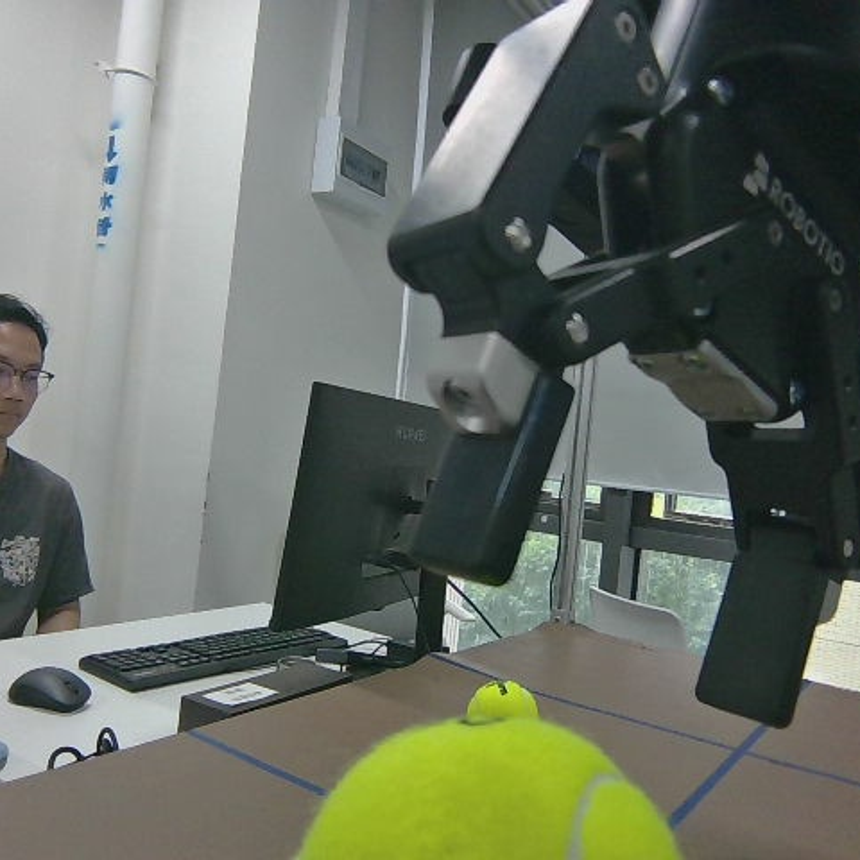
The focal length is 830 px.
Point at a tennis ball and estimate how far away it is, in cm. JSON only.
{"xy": [457, 789], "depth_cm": 13.2}
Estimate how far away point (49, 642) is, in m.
1.336
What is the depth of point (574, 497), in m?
1.361
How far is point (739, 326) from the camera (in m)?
0.176
